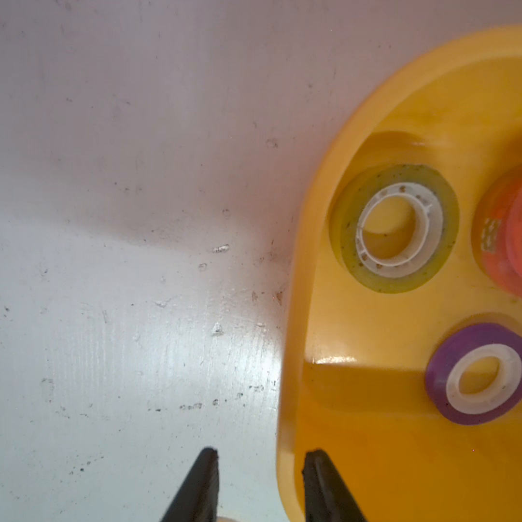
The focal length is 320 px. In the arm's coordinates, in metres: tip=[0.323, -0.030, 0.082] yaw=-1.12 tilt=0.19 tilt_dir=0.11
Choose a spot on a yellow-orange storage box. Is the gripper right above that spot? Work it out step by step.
Yellow-orange storage box: at (288, 401)
Going straight down, the gripper lands at: (249, 350)
Error right in the image ~ 0.009 m
Error up in the image ~ 0.018 m, after correcting for the viewing angle (in raw pixels, the point is below the landing spot)
Image right, in the arm's axes = (cos(yaw), sin(yaw)) = (cos(-1.12), sin(-1.12)) = (0.436, -0.900)
Image up, in the arm's axes = (-sin(yaw), cos(yaw)) = (0.900, 0.436)
Move = error right * image right + error up * image up = 0.009 * (0.436, -0.900) + 0.018 * (0.900, 0.436) = (0.020, 0.000) m
New position = tip + move = (0.323, -0.030) + (0.020, 0.000) = (0.343, -0.030) m
Distance to move = sqrt(0.020**2 + 0.000**2) = 0.02000 m
Lined up (within 0.02 m)? 0.02000 >= 0.02, so no
